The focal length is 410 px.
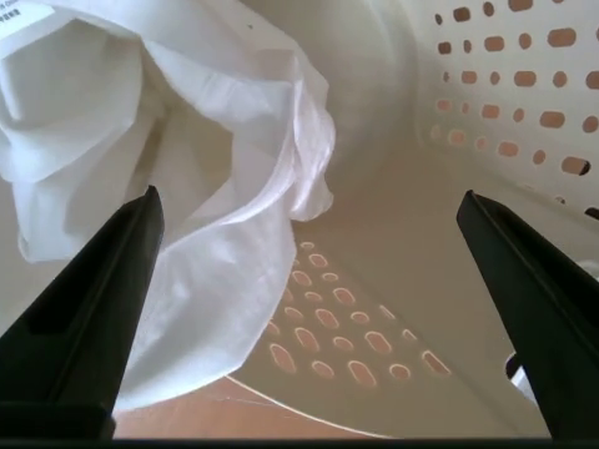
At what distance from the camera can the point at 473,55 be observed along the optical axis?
1.417 feet

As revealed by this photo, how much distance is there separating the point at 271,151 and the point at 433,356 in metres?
0.24

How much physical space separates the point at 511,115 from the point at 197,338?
37.6 cm

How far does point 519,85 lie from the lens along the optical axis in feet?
1.30

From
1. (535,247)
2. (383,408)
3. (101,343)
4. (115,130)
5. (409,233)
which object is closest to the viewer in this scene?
(101,343)

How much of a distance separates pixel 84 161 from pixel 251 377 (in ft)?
0.49

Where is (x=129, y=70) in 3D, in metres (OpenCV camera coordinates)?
(-0.070, -0.064, 0.165)

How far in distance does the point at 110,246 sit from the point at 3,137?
0.223ft

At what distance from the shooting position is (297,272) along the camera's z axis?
1.356ft

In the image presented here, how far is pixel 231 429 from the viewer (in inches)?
25.45

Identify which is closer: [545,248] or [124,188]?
[545,248]

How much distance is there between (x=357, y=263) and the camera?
429mm

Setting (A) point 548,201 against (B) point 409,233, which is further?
(B) point 409,233

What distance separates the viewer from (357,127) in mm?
518

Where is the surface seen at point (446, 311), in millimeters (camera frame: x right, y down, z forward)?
(126, 75, 357)

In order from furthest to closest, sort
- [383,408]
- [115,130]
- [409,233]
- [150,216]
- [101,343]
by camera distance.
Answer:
[409,233] > [383,408] > [115,130] > [150,216] > [101,343]

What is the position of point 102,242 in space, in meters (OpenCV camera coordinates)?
(-0.059, 0.005, 0.119)

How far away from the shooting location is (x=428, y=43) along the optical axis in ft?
1.55

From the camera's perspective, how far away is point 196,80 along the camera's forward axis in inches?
5.88

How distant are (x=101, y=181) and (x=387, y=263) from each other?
0.31 meters

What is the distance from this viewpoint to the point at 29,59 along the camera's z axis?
136 mm

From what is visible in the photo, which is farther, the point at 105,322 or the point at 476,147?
the point at 476,147

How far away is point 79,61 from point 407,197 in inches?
15.09
